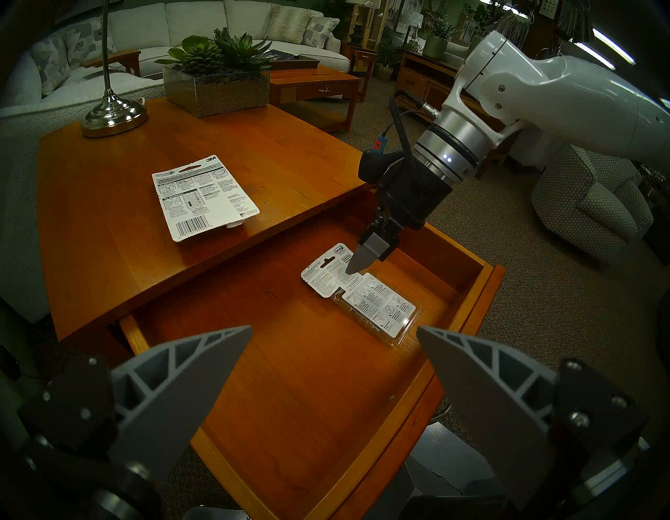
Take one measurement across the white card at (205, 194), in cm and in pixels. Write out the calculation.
True span ≈ 9.8 cm
Edges: (162, 209), (239, 184)
Apparent span = sqrt((239 - 162)^2 + (209 - 184)^2) = 81 px
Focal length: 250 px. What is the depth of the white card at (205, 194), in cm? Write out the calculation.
Distance from the camera = focal length * true span / apparent span = 250 * 9.8 / 81 = 30.2 cm
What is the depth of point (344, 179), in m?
0.441
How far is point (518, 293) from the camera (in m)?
1.243
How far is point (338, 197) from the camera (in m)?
0.407
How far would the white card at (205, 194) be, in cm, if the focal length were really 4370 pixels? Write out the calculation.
Distance from the camera = focal length * true span / apparent span = 4370 * 9.8 / 81 = 528.7 cm
